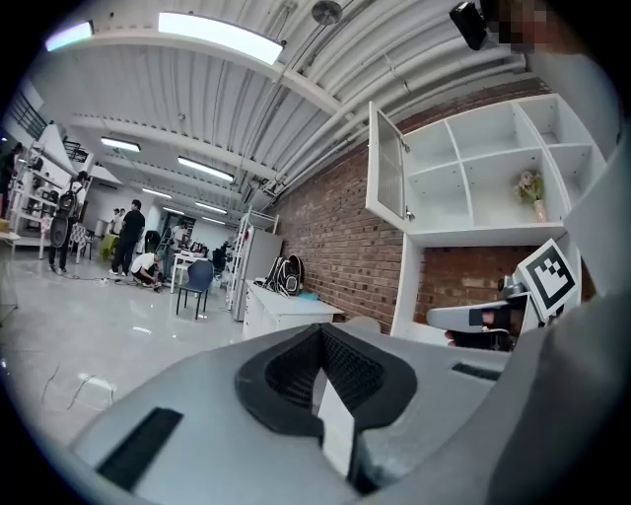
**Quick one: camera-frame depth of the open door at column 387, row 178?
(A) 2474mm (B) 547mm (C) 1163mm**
(B)

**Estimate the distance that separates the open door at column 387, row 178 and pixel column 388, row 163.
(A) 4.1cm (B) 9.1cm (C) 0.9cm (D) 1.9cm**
(B)

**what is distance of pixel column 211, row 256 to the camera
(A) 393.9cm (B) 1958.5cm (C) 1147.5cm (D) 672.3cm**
(A)

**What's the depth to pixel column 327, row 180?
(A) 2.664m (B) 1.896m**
(B)

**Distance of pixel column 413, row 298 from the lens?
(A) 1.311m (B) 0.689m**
(B)

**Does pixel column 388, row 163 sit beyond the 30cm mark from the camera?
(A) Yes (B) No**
(A)

